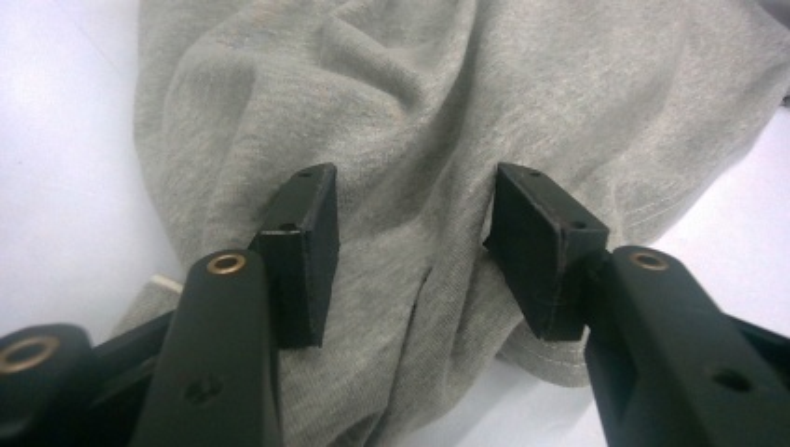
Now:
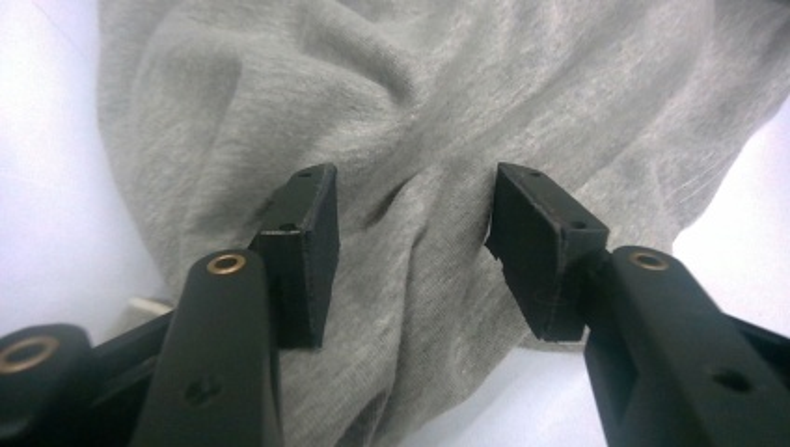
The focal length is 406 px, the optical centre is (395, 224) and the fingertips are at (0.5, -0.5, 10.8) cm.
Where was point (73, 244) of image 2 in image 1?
[105, 245]
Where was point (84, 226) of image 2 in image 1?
[116, 229]
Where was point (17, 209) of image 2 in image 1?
[57, 213]
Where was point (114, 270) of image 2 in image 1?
[140, 268]
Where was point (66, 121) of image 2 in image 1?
[104, 136]
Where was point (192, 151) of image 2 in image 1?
[214, 156]
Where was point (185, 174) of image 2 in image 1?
[206, 177]
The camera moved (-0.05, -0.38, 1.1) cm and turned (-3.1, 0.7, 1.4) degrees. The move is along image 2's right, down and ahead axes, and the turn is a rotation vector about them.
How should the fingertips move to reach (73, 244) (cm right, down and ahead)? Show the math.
In image 1: (105, 245)
Lens distortion: small
Corrected for the turn = (105, 245) rotated by (3.1, -0.7, -1.4) degrees = (98, 230)
Shift in x = 98 - 73 = 25 px
Pixels from centre = 98 - 395 = -297 px
Depth = (focal length * move right - pixels from centre * move ahead) / shift = (406 * (-0.05) - (-297) * 1.1) / 25 = (-20.3 - (-326.7)) / 25 = 306.4 / 25 = 12.3 cm
Right of the camera = (x - centre x) * depth / focal length = (73 - 395) * 12.3 / 406 = -9.8 cm
Down from the camera = (y - centre y) * depth / focal length = (244 - 224) * 12.3 / 406 = 0.6 cm
Offset = (right, down, depth) - fingertips = (-9.8, 0.6, 12.3) - (0.5, -0.5, 10.8) = (-10.3, 1.1, 1.5) cm
Between the fingers? no
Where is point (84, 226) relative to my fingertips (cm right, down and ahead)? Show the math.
In image 1: (116, 229)
Lens distortion: small
Corrected for the turn = (116, 229) rotated by (3.1, -0.7, -1.4) degrees = (108, 214)
Shift in x = 108 - 84 = 24 px
Pixels from centre = 108 - 395 = -287 px
Depth = (focal length * move right - pixels from centre * move ahead) / shift = (406 * (-0.05) - (-287) * 1.1) / 24 = (-20.3 - (-315.7)) / 24 = 295.4 / 24 = 12.3 cm
Right of the camera = (x - centre x) * depth / focal length = (84 - 395) * 12.3 / 406 = -9.4 cm
Down from the camera = (y - centre y) * depth / focal length = (226 - 224) * 12.3 / 406 = 0.1 cm
Offset = (right, down, depth) - fingertips = (-9.4, 0.1, 12.3) - (0.5, -0.5, 10.8) = (-9.9, 0.6, 1.5) cm
Between the fingers? no
